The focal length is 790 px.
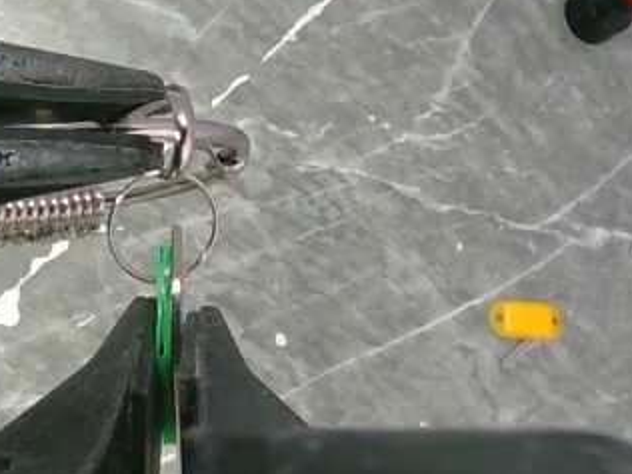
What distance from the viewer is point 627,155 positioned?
1.845 ft

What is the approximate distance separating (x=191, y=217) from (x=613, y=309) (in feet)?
0.940

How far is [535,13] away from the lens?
0.548 m

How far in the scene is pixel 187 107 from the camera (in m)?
0.131

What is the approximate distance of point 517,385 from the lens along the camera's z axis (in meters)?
0.489

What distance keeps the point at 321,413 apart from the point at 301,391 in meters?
0.016

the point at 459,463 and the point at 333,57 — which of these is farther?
the point at 333,57

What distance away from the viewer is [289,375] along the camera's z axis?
1.392 feet

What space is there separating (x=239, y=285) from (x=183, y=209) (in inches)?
1.98

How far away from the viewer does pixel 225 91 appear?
0.436 metres

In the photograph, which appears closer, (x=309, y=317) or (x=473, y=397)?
(x=309, y=317)

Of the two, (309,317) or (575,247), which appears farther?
(575,247)

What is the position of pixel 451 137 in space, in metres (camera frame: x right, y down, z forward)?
(0.081, -0.062, 0.499)

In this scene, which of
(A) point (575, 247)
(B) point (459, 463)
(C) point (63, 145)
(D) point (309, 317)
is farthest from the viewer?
(A) point (575, 247)

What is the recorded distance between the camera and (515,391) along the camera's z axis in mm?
488

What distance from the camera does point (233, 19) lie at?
0.446 meters

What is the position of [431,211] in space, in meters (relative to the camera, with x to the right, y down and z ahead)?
(0.067, -0.016, 0.483)

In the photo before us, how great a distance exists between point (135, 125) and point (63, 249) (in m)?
0.275

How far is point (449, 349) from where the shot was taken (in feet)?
1.549

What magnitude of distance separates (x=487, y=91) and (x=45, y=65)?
1.434 feet

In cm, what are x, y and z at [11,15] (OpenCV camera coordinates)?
(-15.8, -11.5, 38.9)

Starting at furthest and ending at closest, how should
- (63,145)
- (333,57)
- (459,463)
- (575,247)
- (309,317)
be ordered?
(575,247) > (333,57) > (309,317) > (63,145) > (459,463)

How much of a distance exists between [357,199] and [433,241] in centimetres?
5.4
